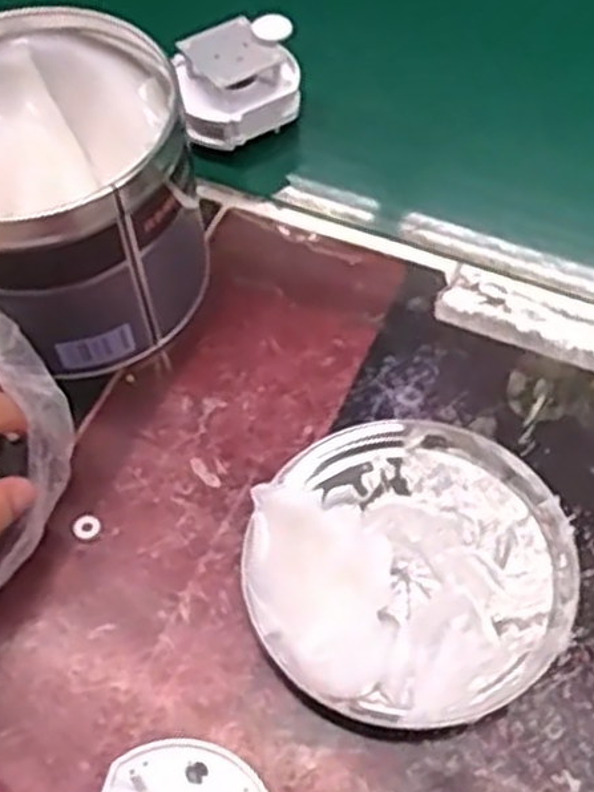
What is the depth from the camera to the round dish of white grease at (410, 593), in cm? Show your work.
Edges: (239, 574), (580, 574)
Physical size across the view ≈ 13.4 cm
Apparent size = 580 − 239 = 341 px
Focal length ≈ 970 px
Distance = focal length × physical size ÷ apparent size = 970 × 13.4 ÷ 341 = 38.1 cm
